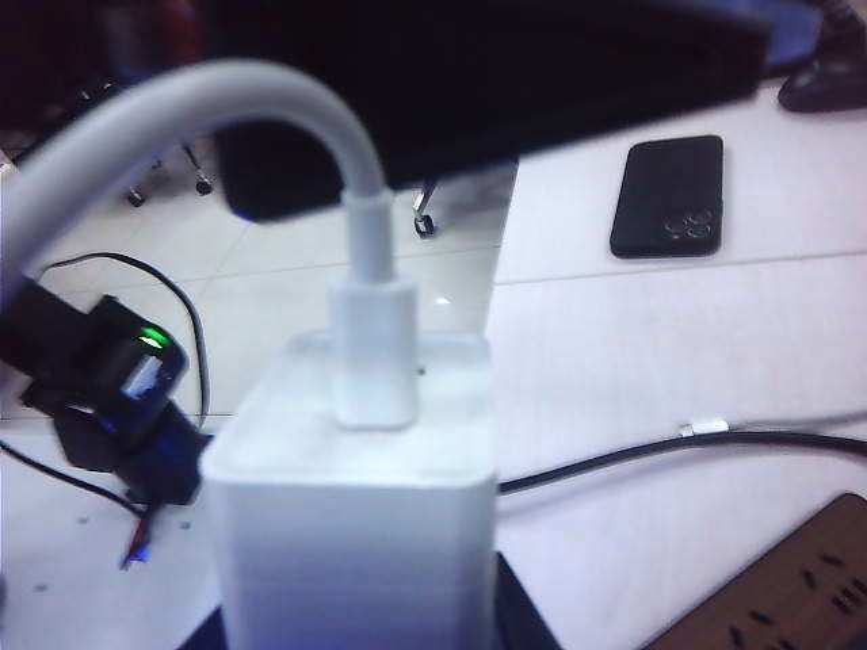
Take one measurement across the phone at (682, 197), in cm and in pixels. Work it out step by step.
Actual span ≈ 8.6 cm
Opposite edges: (618, 197), (722, 197)
Apparent span = 722 - 618 = 104 px
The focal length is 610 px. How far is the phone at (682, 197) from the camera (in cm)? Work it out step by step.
Depth = focal length × actual span / apparent span = 610 × 8.6 / 104 = 50.4 cm
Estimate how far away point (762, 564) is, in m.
0.288
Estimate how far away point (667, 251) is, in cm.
49.9
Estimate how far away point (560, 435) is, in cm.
40.8
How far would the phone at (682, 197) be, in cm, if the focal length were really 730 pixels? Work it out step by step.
Depth = focal length × actual span / apparent span = 730 × 8.6 / 104 = 60.4 cm
